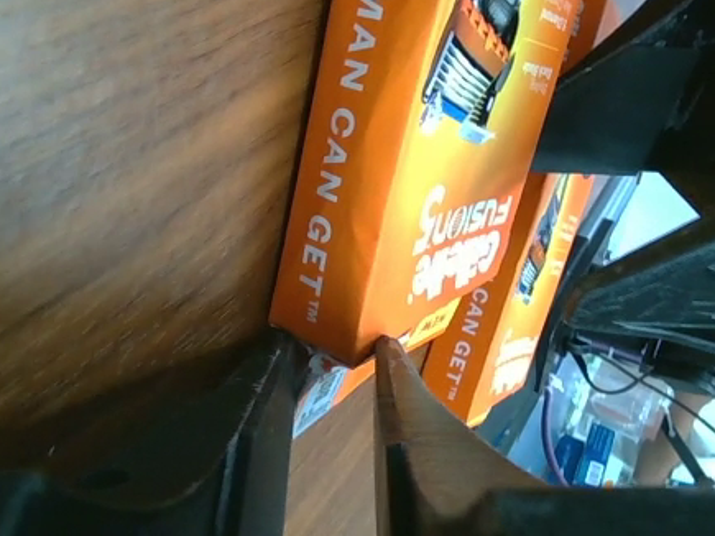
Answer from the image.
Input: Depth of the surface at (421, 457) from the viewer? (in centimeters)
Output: The surface at (421, 457) sits about 7.9 centimeters away.
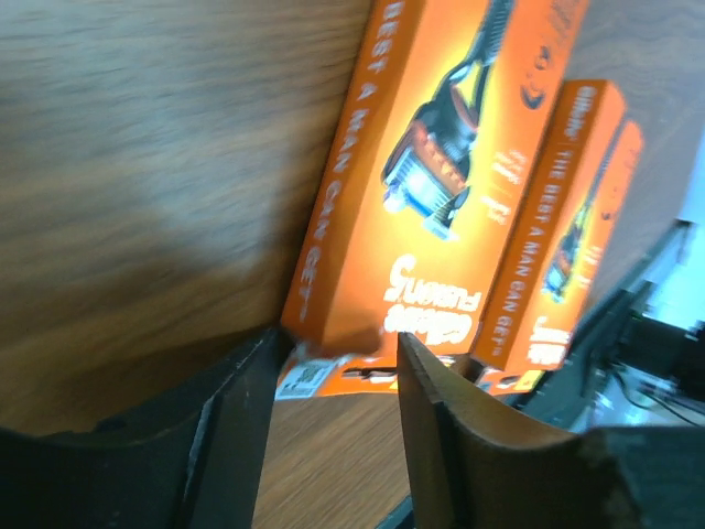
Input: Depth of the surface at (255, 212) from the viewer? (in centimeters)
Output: The surface at (255, 212) sits about 13.3 centimeters away.
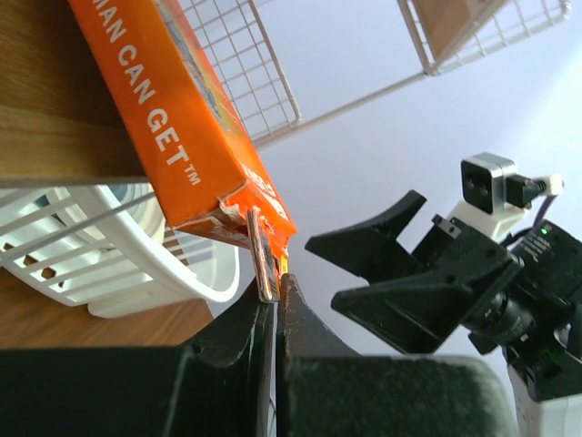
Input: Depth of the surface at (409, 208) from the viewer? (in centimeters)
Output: The surface at (409, 208) sits about 32.9 centimeters away.
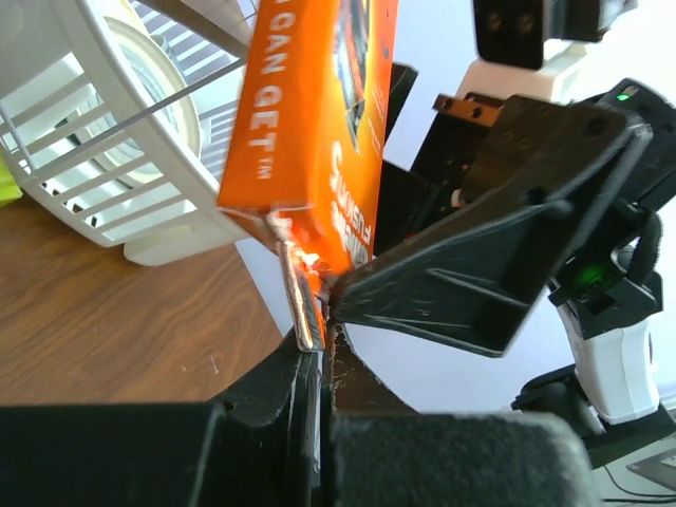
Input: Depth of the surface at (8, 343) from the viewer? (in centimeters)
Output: The surface at (8, 343) sits about 29.7 centimeters away.
